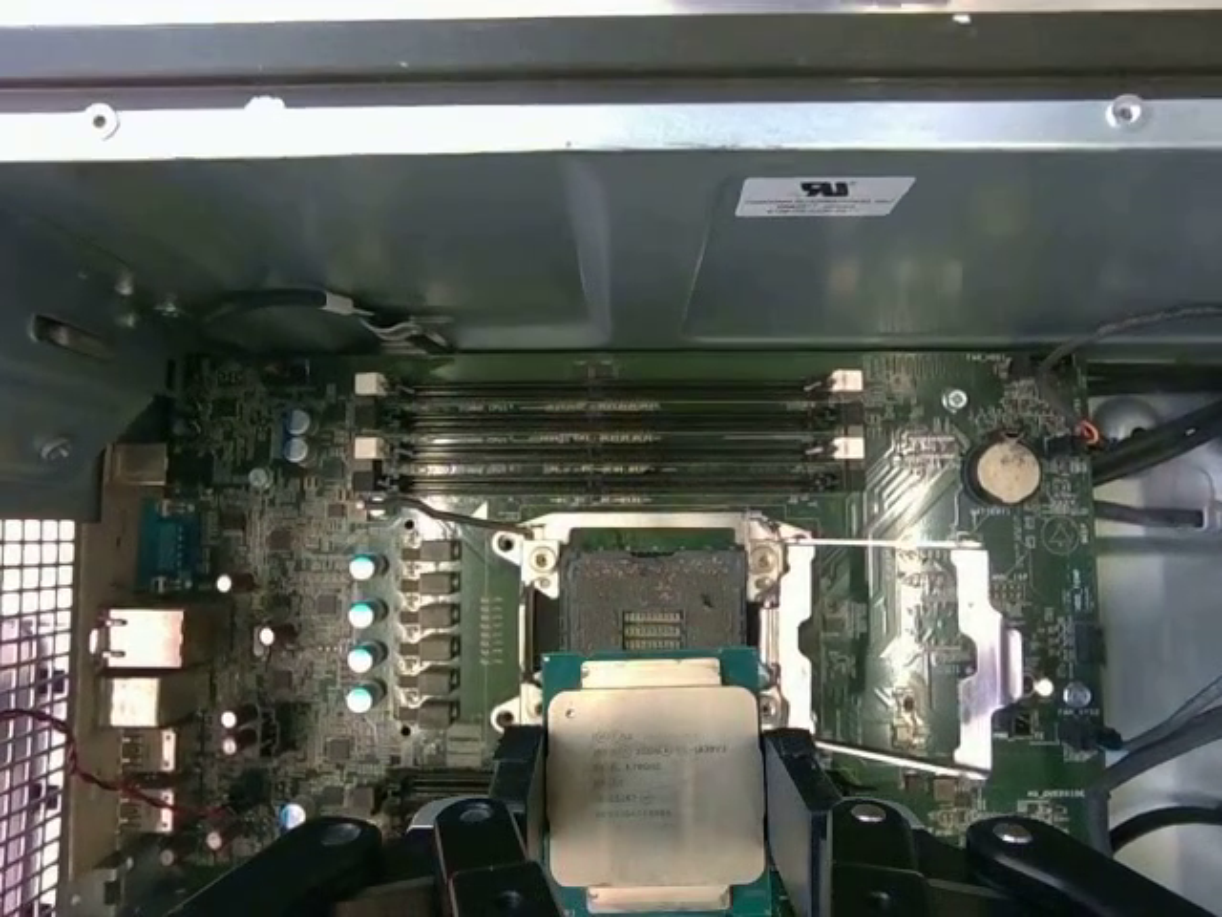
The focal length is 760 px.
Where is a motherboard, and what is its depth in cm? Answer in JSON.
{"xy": [379, 533], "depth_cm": 24.7}
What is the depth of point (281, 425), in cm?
25.0
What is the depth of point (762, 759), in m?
0.151
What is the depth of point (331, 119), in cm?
10.2
